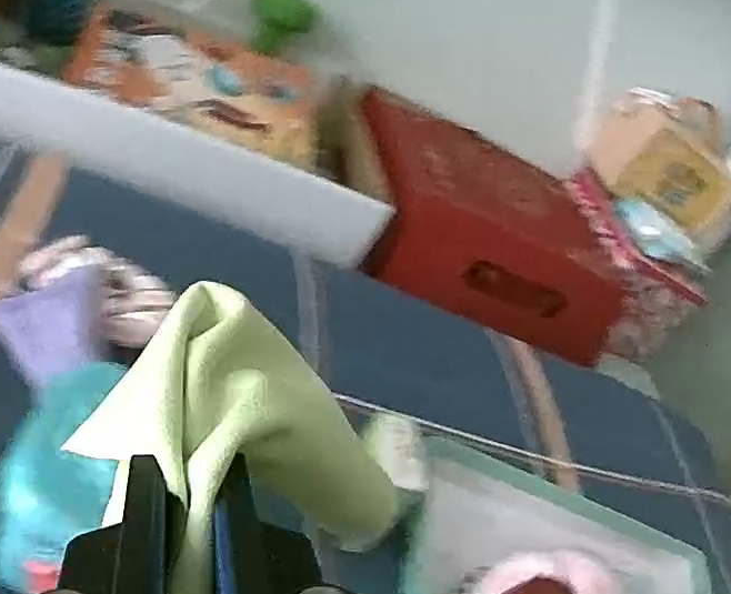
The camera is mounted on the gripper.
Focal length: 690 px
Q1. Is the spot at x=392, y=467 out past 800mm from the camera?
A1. No

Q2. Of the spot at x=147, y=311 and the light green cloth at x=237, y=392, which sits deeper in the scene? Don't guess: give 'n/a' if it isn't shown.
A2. The spot at x=147, y=311

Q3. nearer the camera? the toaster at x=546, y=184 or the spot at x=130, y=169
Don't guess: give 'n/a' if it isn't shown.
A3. n/a

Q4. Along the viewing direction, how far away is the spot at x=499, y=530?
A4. 421mm

